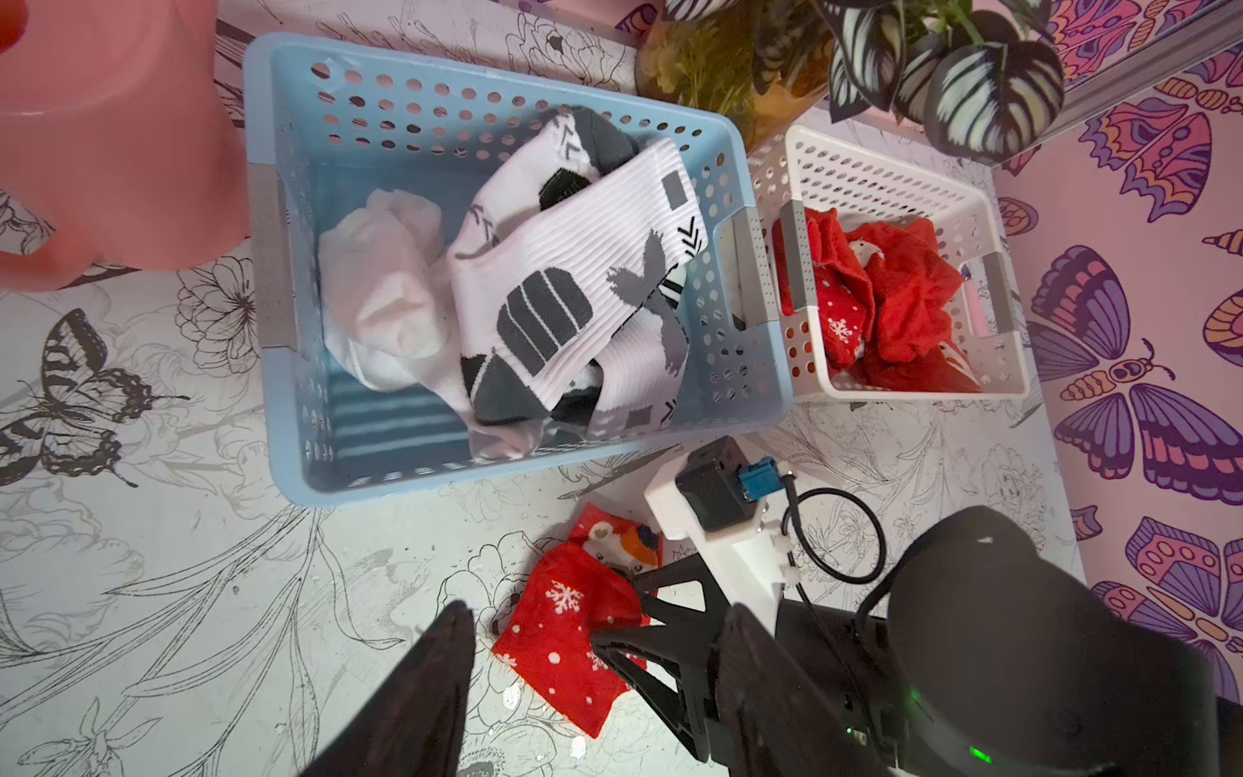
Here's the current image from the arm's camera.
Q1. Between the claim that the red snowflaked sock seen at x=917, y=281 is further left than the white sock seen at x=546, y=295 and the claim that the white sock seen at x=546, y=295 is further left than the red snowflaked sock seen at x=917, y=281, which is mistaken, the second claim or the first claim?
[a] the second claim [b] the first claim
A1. b

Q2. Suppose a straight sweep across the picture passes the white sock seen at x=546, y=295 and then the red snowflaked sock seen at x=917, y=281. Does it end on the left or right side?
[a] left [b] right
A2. b

